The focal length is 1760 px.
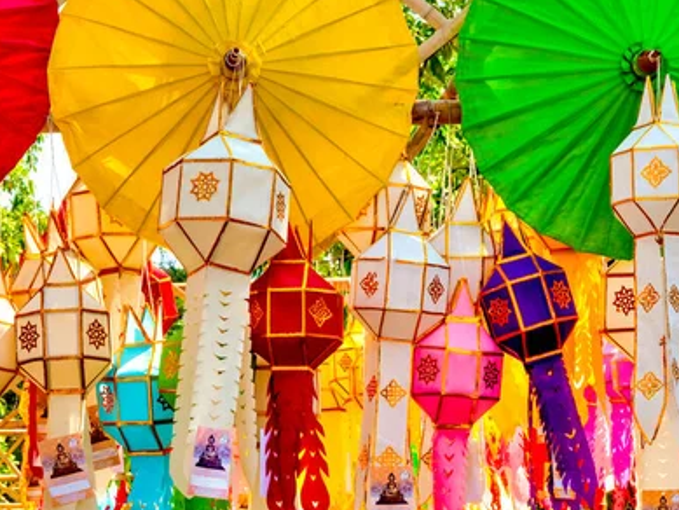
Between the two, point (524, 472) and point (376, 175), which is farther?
point (524, 472)

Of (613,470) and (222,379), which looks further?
(613,470)

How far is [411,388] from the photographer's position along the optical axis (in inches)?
181

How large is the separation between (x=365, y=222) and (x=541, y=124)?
2.61ft

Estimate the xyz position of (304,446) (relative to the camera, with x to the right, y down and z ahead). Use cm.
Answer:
(-9, 47, 432)

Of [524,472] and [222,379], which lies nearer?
[222,379]

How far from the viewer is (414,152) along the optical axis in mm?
5310

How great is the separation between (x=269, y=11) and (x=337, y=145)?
1.26ft

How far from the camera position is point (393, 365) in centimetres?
442

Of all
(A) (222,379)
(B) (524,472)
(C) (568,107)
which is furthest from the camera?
(B) (524,472)

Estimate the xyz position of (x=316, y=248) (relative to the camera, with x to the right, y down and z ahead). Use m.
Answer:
(-0.06, -0.02, 4.60)

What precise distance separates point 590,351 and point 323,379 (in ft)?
2.61

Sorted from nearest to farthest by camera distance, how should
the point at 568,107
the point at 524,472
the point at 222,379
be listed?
the point at 222,379 < the point at 568,107 < the point at 524,472

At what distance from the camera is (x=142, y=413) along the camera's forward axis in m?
4.50

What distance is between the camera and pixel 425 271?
4429 mm

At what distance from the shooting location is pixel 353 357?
5.46 metres

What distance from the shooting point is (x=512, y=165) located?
4.69 meters

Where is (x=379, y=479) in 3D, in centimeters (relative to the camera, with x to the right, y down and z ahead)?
(10, 56, 438)

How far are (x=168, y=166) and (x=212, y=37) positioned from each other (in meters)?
0.46

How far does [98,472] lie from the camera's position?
4.80 metres

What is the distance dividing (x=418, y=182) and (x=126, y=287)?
35.5 inches

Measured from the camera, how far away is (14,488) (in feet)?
33.6

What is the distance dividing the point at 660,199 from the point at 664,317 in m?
0.29
